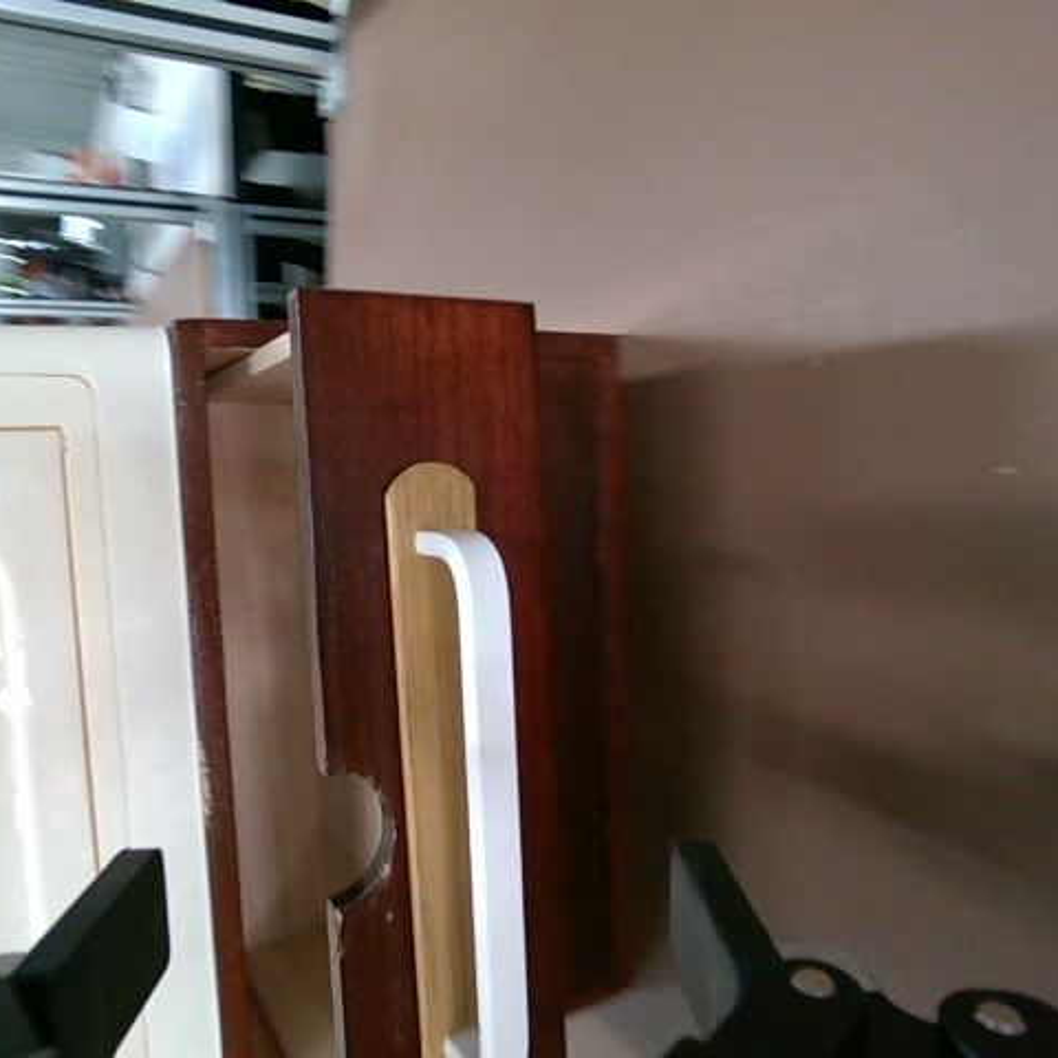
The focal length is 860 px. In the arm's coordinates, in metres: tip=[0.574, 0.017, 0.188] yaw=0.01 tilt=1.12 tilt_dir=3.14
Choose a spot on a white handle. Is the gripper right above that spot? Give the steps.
White handle: pixel (488, 772)
Going straight down, the gripper lands at: (1030, 670)
Gap right in the picture ≈ -0.050 m
Gap up in the picture ≈ -0.019 m
Picture right, in the arm's axes = (cos(yaw), sin(yaw)) = (cos(0.01), sin(0.01)) = (1.000, 0.010)
Picture up, in the arm's axes = (-sin(yaw), cos(yaw)) = (-0.010, 1.000)
Move = gap right * picture right + gap up * picture up = -0.050 * (1.000, 0.010) + (-0.019) * (-0.010, 1.000) = (-0.050, -0.019) m
Goal = tip + move = (0.574, 0.017) + (-0.050, -0.019) = (0.524, -0.002) m
Distance to move = sqrt((-0.050)^2 + (-0.019)^2) = 0.053 m
Lined up (within 0.02 m)? 0.053 >= 0.02, so no
